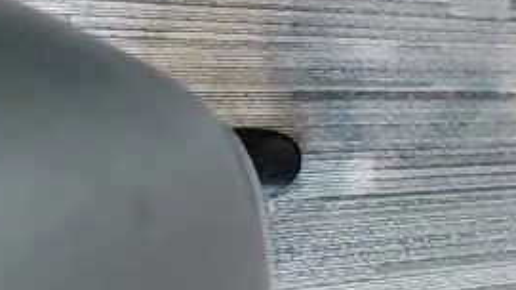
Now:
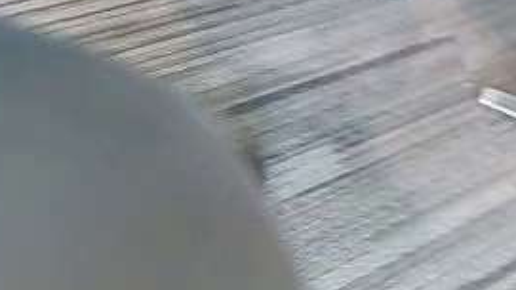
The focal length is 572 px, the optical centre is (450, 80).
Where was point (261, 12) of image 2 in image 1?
[354, 10]
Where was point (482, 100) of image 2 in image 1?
out of view
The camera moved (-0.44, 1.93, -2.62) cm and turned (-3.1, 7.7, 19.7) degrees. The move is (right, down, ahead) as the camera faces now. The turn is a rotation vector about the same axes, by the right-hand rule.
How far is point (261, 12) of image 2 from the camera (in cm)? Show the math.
In image 1: (354, 10)
Lens distortion: small
With the camera's turn undone = (354, 10) rotated by (3.1, -7.7, -19.7) degrees = (249, 28)
Shift in y = 28 - 12 = 16 px
Pixels from centre = 28 - 80 = -52 px
Depth = (focal length · move down - pixels from centre · move ahead) / shift = (572 · 1.93 - (-52) · (-2.62)) / 16 = (1103.96 - 136.24) / 16 = 967.72 / 16 = 60.5 cm
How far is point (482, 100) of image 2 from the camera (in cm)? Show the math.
In image 1: out of view, so can't triangulate
Estimated depth ≈ 70.3 cm
